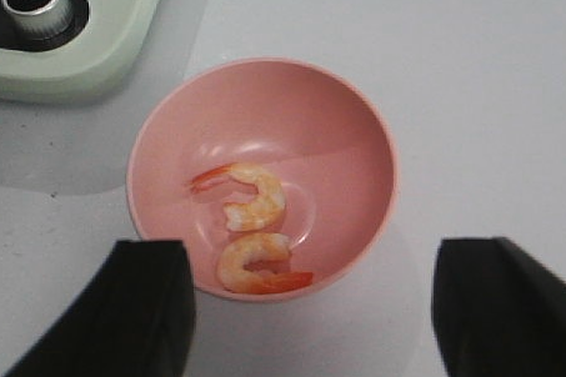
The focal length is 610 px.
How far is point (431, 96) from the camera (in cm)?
40.1
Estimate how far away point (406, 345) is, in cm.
31.9
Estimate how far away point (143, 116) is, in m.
0.391
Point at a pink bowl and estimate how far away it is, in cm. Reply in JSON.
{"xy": [279, 114], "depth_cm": 35.6}
